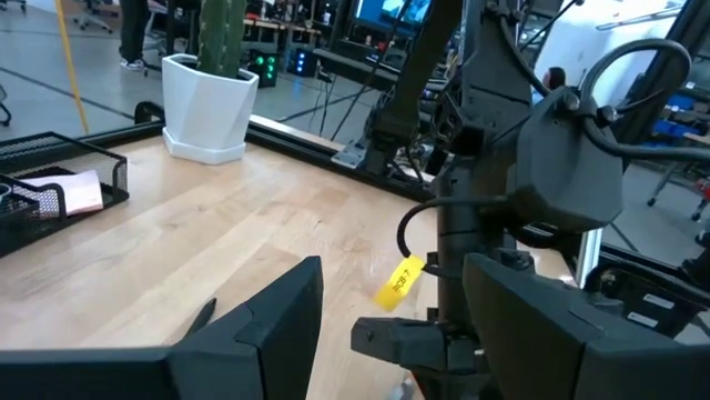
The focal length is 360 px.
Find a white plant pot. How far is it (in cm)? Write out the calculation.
Position in the image: (208, 100)
Opposite edges: (192, 159), (209, 74)
Apparent span = √((209 - 192)² + (159 - 74)²) = 87 px
Real span ≈ 13.5 cm
Depth = focal length · real span / apparent span = 360 · 13.5 / 87 = 55.9 cm
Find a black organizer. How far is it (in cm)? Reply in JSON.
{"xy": [46, 155], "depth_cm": 42.4}
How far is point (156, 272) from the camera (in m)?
0.34
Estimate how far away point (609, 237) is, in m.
3.12
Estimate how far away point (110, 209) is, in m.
0.41
